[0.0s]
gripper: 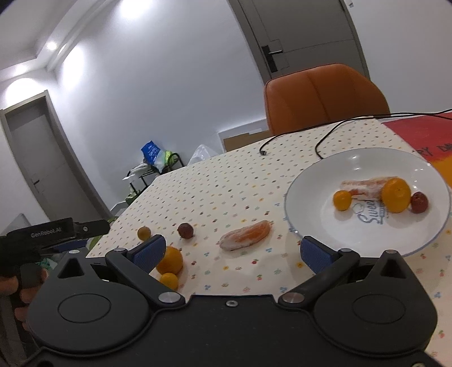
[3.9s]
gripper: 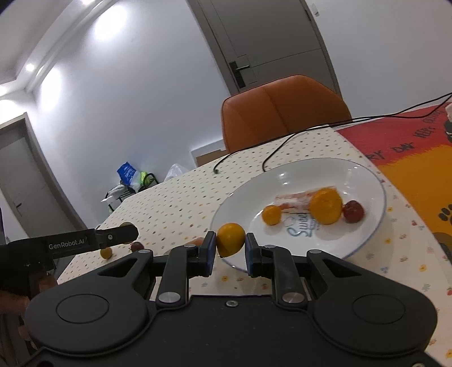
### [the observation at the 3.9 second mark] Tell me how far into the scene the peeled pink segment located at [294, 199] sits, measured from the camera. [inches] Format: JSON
{"result_in": 10.3}

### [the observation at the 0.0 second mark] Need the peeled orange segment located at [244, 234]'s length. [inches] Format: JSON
{"result_in": 2.8}

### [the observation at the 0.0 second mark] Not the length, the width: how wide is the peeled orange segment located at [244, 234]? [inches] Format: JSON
{"result_in": 1.0}

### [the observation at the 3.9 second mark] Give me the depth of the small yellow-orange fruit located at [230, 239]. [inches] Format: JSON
{"result_in": 5.0}

